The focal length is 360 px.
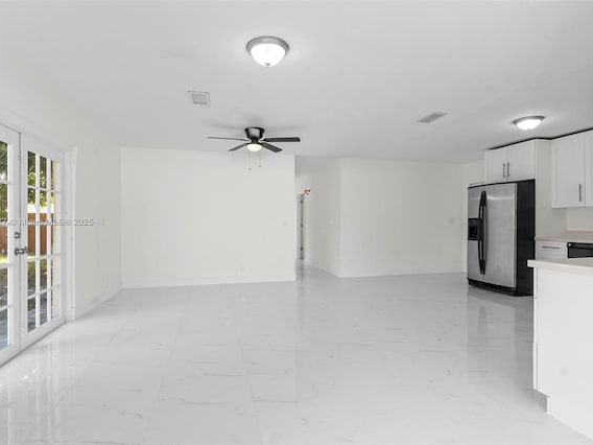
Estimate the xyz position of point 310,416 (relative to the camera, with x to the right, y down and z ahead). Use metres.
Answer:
(0.08, 1.11, 2.08)

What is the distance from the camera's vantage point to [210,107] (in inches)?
158

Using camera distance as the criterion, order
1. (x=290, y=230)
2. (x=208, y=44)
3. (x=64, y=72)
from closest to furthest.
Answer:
(x=208, y=44)
(x=64, y=72)
(x=290, y=230)

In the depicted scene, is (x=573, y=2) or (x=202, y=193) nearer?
(x=573, y=2)

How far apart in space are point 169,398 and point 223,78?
8.47 ft

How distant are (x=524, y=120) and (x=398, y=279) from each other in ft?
11.5

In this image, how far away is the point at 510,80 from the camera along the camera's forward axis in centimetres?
330

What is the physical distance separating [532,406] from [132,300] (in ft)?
15.7

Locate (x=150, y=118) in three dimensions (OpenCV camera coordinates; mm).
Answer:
(-1776, -1266, 4414)

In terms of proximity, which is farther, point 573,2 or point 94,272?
point 94,272

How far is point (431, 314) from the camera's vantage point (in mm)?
4343

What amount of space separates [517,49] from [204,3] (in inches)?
88.5

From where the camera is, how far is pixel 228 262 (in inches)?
257

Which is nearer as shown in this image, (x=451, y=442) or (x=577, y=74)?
(x=451, y=442)

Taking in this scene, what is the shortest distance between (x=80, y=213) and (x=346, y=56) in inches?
138

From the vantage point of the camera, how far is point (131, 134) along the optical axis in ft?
17.0

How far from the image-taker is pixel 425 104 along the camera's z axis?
157 inches

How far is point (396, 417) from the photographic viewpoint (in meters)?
2.08

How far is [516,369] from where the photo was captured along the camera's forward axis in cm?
278

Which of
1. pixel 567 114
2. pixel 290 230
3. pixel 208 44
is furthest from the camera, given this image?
pixel 290 230

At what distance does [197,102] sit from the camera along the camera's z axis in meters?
3.87

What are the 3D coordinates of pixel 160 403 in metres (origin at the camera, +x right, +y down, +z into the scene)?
(-0.83, 1.11, 2.22)

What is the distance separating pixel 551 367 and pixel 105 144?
5.57m
